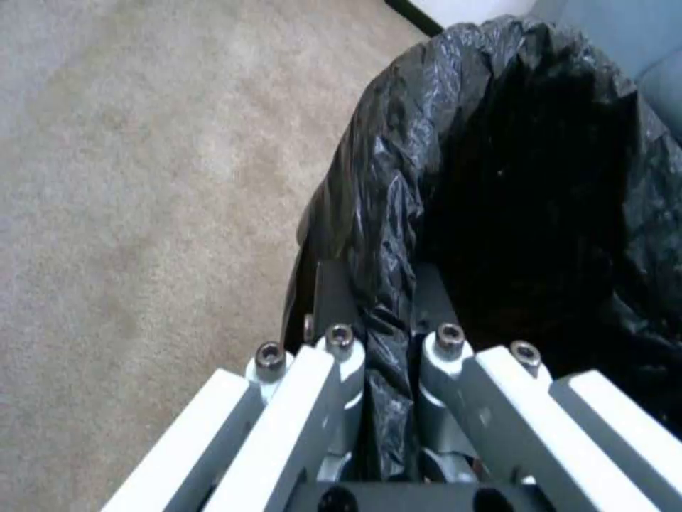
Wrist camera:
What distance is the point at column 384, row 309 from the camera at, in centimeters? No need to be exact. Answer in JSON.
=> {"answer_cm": 10}
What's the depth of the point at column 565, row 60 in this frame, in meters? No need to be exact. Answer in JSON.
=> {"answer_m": 0.15}
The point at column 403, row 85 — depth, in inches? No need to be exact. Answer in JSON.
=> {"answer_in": 5}
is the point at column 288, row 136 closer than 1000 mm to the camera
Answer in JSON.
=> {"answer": true}
